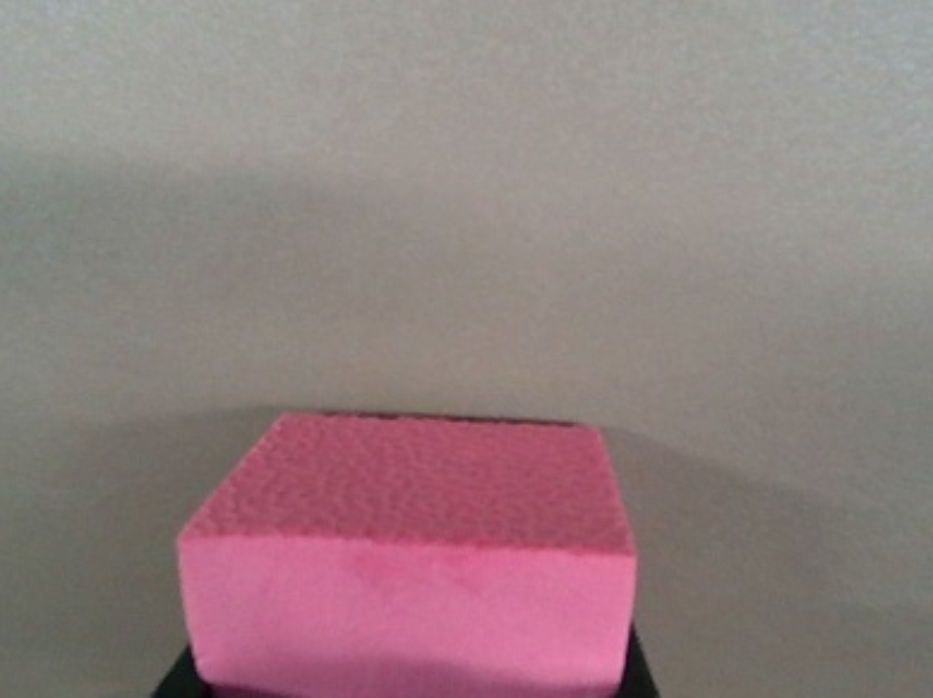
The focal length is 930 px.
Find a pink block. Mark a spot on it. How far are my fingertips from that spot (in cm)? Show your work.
Where the fingertips would meet: at (421, 678), depth ≈ 16.4 cm
Pink block: at (406, 586), depth ≈ 12.1 cm
Ahead = object depth - fingertip depth = 12.1 - 16.4 = -4.3 cm
Right of the fingertips ≈ 0.1 cm
Down from the fingertips ≈ -2.8 cm
Distance = √(ahead² + right² + down²) = √((-4.3)² + 0.1² + (-2.8)²) = 5.1 cm
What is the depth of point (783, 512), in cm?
18.2
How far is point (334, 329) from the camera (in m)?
0.180
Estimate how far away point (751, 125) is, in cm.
16.6
